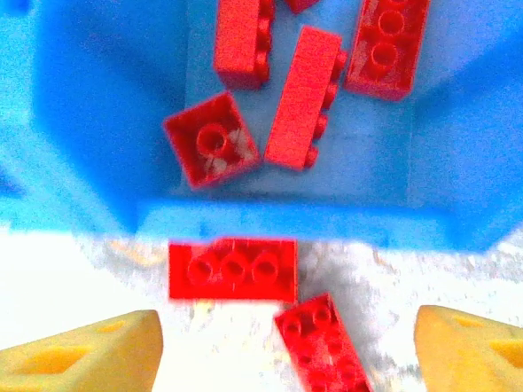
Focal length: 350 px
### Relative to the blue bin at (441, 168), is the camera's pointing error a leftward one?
Yes.

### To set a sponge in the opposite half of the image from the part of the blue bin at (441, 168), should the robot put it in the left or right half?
Left.

